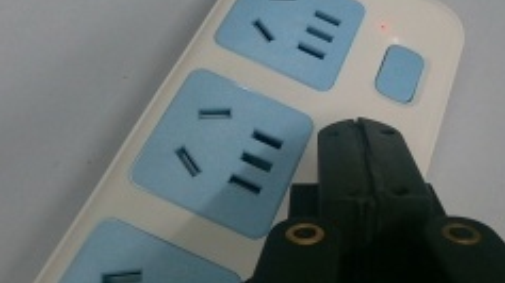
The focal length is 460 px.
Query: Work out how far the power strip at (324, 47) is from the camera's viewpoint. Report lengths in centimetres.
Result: 12.8 centimetres
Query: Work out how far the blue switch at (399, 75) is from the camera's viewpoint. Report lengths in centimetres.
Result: 13.0 centimetres
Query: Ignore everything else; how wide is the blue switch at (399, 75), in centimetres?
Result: 1.2 centimetres
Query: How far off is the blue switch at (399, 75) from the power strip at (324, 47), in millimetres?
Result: 22 millimetres
